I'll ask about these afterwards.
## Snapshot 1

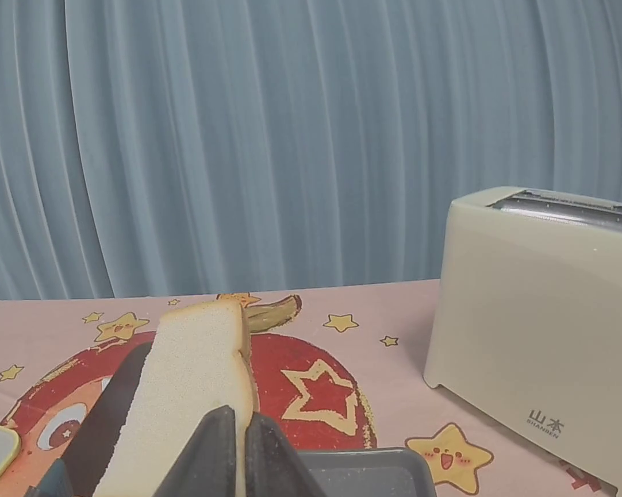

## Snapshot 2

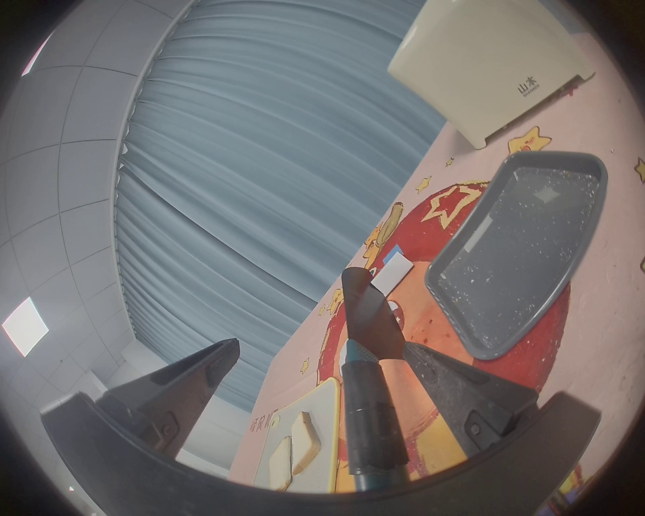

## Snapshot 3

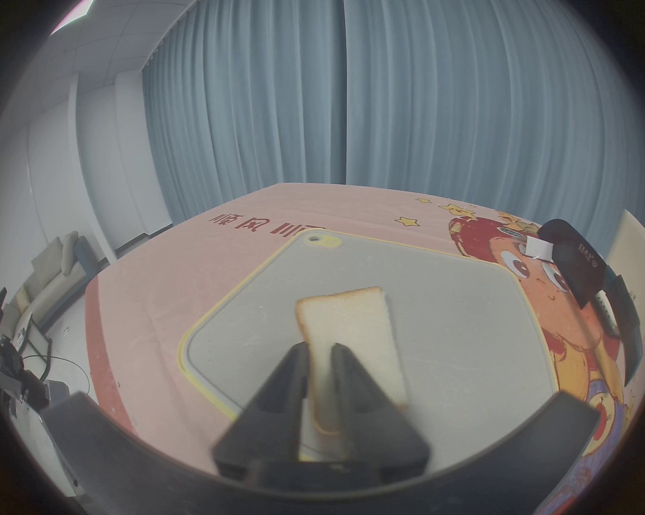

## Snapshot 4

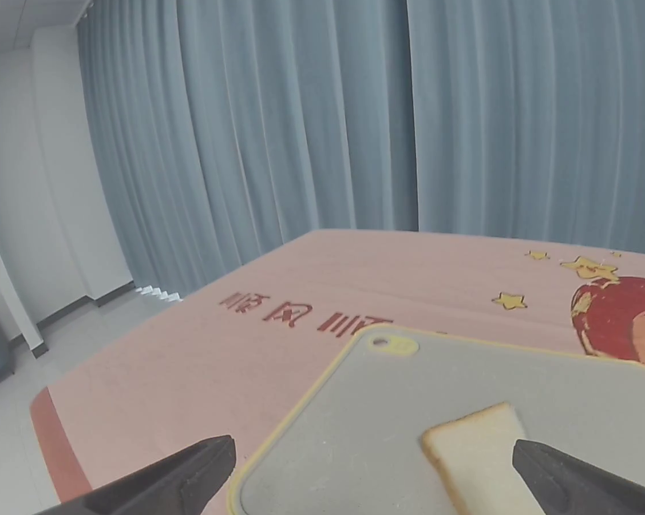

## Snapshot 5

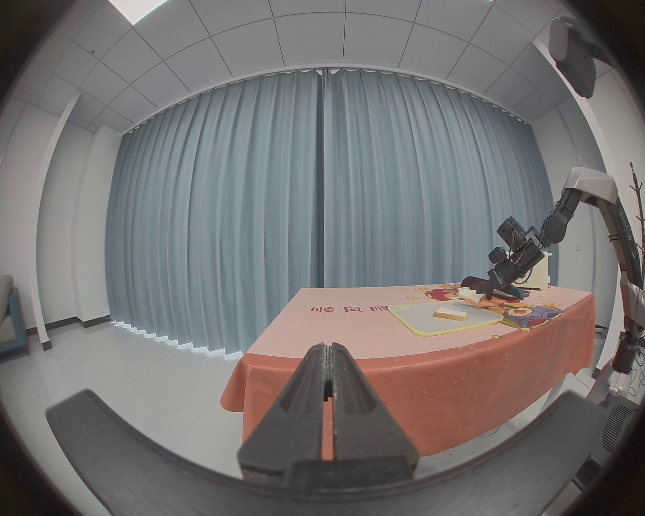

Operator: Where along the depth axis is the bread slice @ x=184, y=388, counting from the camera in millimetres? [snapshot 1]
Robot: 88
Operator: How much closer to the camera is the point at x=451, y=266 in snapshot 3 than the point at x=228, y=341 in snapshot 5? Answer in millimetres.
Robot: 1185
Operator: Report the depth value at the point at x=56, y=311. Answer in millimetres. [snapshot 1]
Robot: 406
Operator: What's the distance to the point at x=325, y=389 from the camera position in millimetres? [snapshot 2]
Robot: 209
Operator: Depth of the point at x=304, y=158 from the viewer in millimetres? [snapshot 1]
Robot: 882
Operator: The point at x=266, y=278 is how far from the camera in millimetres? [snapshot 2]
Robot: 1107
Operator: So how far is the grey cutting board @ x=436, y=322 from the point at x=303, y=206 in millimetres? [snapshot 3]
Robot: 289
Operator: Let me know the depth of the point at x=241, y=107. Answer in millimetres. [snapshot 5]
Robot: 1318
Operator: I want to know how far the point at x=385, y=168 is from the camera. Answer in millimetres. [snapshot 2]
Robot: 798
